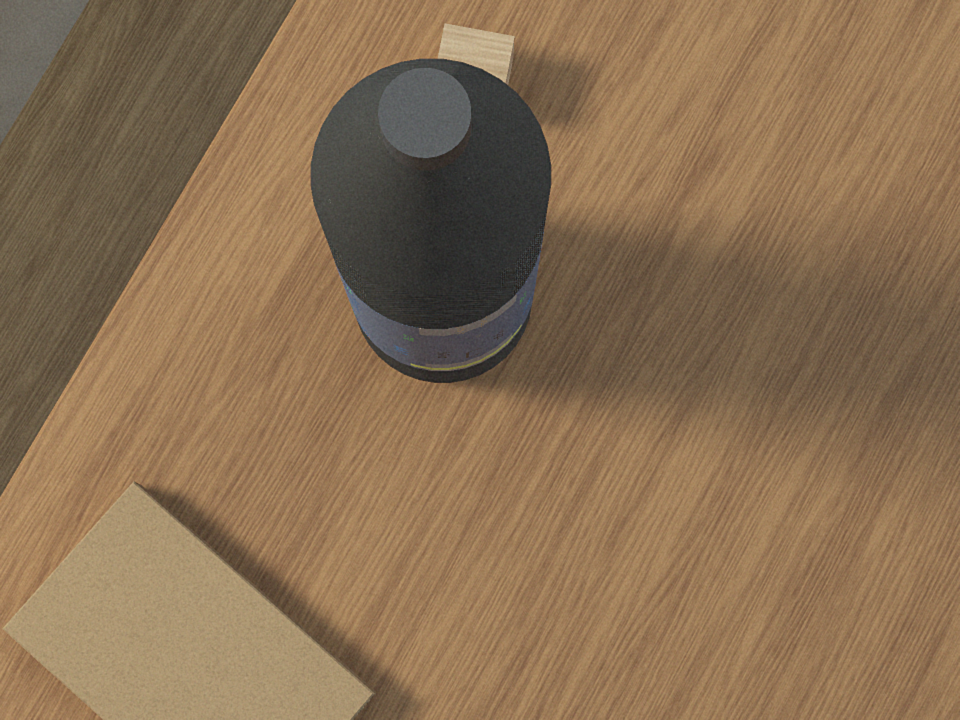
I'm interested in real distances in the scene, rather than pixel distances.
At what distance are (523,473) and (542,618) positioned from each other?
0.229ft

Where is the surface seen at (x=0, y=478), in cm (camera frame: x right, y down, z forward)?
(-42.3, 10.4, 160.9)

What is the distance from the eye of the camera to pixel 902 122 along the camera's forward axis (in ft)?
2.979

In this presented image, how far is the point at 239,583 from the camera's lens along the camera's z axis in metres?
0.852

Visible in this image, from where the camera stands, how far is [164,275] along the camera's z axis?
2.939 feet

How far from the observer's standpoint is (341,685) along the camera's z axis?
2.773 feet

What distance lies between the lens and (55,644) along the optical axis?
0.848m

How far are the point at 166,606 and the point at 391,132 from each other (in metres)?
0.345

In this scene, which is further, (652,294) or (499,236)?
(652,294)

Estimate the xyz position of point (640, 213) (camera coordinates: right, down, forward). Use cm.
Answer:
(7.9, -7.2, 90.1)

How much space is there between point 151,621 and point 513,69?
1.057ft

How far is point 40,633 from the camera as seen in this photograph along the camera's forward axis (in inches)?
33.42

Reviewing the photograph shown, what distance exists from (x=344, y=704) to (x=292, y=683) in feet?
0.085

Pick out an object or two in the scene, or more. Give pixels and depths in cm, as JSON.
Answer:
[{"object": "box", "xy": [175, 630], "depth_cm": 84.9}]

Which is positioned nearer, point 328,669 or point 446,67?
point 446,67

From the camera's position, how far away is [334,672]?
84.6 cm

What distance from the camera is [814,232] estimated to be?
2.951 ft

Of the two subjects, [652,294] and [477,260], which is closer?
[477,260]
